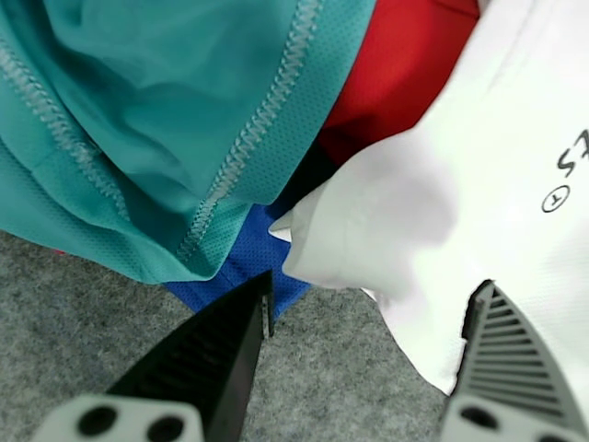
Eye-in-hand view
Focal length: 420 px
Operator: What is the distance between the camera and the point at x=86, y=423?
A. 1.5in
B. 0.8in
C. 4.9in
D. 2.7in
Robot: D
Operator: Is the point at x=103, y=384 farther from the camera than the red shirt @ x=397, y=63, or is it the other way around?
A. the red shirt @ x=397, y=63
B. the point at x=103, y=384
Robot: B
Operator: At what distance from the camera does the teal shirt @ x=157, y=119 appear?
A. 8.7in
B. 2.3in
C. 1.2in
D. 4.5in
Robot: D
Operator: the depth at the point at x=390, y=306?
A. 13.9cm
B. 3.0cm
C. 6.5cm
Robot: A
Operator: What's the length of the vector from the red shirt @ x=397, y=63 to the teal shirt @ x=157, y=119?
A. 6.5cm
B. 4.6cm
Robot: A
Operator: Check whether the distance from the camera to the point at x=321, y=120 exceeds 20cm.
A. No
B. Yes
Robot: A
